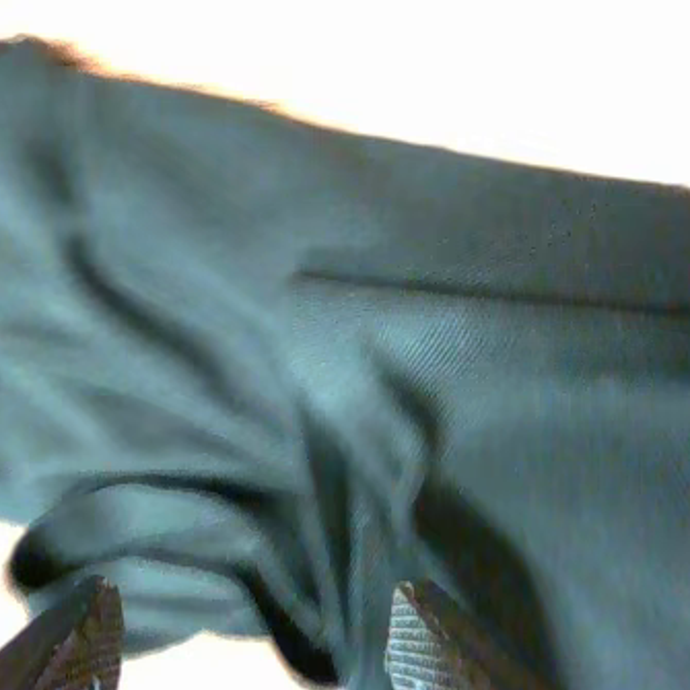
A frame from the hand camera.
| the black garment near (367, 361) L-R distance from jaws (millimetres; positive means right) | +25 |
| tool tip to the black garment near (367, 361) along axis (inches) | 2.5 |
